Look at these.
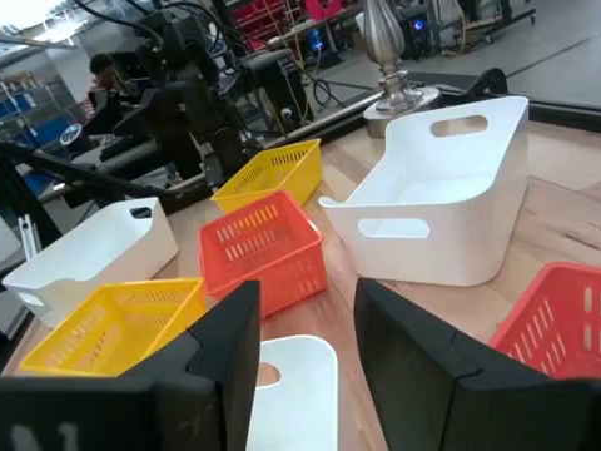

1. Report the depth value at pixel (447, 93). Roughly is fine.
Approx. 67 centimeters
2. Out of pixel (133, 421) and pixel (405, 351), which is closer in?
Pixel (133, 421)
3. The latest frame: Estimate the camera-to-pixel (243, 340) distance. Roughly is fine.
Approx. 7 centimeters
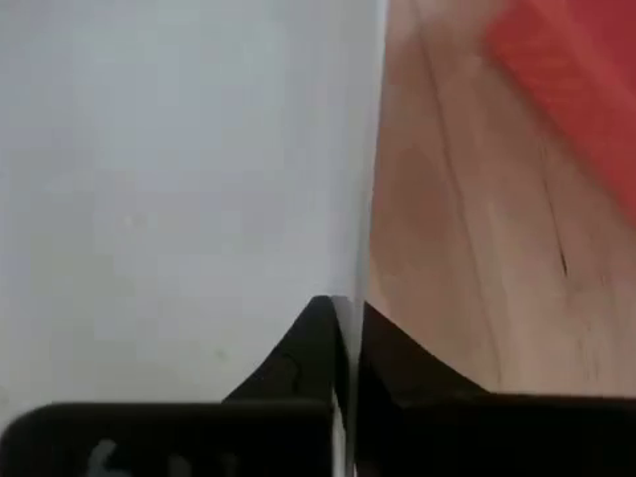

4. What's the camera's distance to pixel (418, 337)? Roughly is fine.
Approx. 18 centimeters
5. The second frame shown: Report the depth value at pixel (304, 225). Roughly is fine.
Approx. 17 centimeters
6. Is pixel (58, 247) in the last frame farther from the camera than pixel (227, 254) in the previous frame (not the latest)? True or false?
False
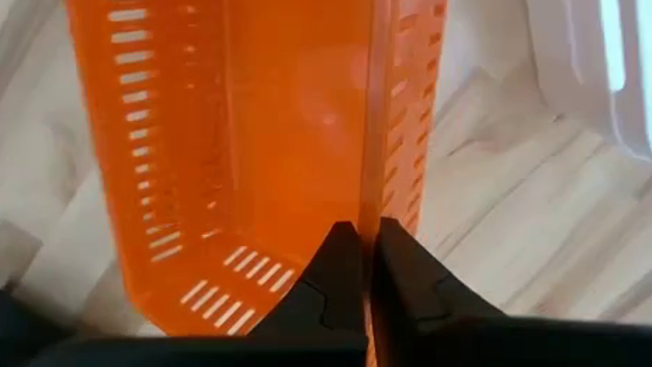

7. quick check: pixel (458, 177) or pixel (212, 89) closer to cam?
Pixel (212, 89)
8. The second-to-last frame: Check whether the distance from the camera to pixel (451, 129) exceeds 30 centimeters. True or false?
False
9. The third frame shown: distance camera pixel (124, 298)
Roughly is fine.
Approx. 33 centimeters
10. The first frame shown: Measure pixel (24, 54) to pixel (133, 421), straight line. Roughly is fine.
Approx. 478 centimeters
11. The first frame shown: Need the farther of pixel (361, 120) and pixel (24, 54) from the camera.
Pixel (24, 54)
